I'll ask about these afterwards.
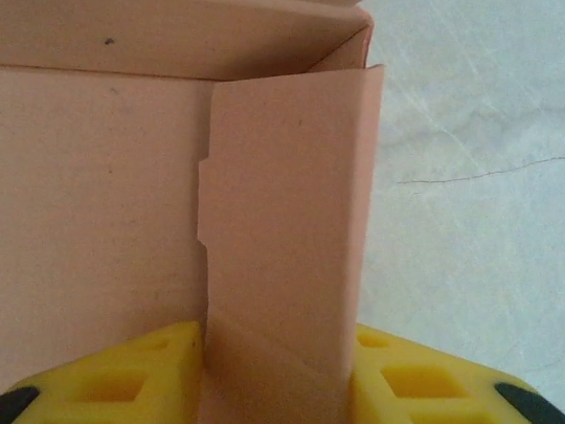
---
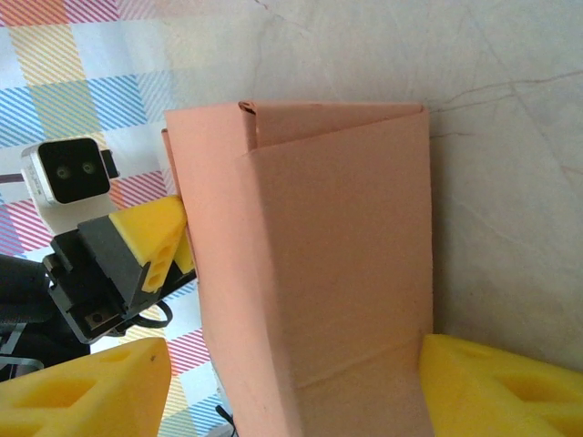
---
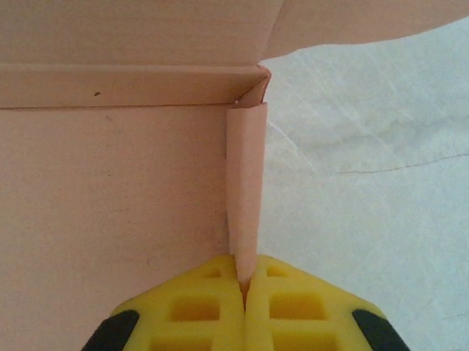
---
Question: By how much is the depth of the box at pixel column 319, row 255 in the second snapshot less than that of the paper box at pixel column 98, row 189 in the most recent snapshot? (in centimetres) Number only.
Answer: 2.7

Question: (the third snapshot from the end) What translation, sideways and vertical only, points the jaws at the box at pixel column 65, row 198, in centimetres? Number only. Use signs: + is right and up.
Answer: [-4.4, 3.0]

